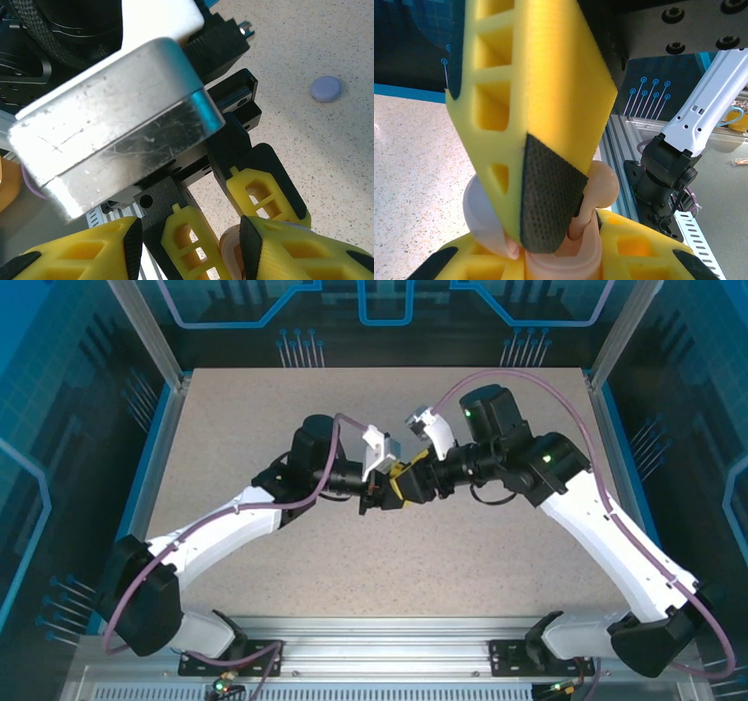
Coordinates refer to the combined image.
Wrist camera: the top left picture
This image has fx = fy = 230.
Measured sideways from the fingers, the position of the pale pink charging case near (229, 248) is 0.017 m right.
